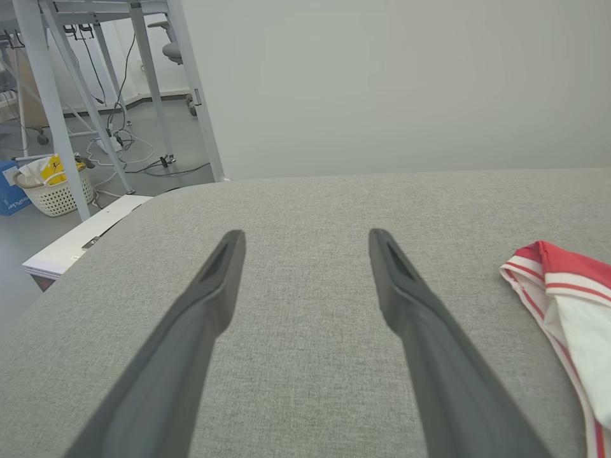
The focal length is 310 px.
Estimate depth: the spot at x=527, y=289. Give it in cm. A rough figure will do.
~24 cm.
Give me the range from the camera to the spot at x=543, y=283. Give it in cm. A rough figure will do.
~23 cm.
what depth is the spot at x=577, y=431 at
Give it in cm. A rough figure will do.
~17 cm.
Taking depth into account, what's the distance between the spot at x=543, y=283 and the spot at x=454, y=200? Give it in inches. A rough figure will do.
~6 in.
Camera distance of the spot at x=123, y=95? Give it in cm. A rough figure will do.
~272 cm.
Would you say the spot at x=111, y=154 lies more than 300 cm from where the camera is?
No.
